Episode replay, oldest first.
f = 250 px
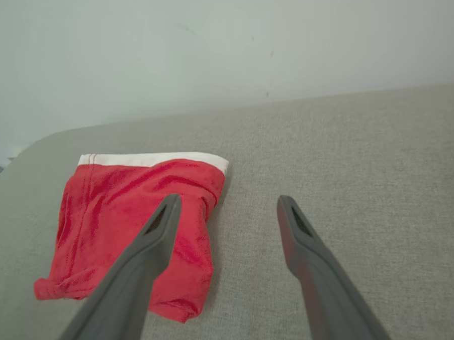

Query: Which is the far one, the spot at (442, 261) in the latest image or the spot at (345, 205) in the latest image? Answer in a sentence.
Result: Between the spot at (442, 261) in the latest image and the spot at (345, 205) in the latest image, the greater distance from the camera belongs to the spot at (345, 205) in the latest image.
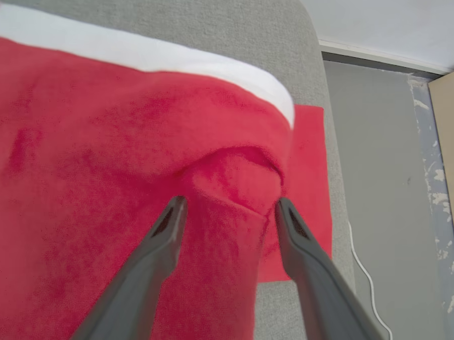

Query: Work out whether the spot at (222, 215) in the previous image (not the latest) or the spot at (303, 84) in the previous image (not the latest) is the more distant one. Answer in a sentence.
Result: Of the two, the spot at (222, 215) in the previous image (not the latest) and the spot at (303, 84) in the previous image (not the latest), the farther is the spot at (303, 84) in the previous image (not the latest).
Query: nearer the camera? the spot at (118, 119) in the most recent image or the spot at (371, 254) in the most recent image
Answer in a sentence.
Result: From the camera's viewpoint, the closer of the spot at (118, 119) in the most recent image and the spot at (371, 254) in the most recent image is the spot at (118, 119) in the most recent image.
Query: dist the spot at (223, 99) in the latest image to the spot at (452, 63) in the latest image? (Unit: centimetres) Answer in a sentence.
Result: The segment joining the spot at (223, 99) in the latest image and the spot at (452, 63) in the latest image has a length of 112.5 cm.
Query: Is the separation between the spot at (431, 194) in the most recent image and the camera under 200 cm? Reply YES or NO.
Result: YES
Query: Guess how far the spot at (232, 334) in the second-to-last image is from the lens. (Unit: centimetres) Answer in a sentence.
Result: The spot at (232, 334) in the second-to-last image appears at a camera distance of 17.8 cm.
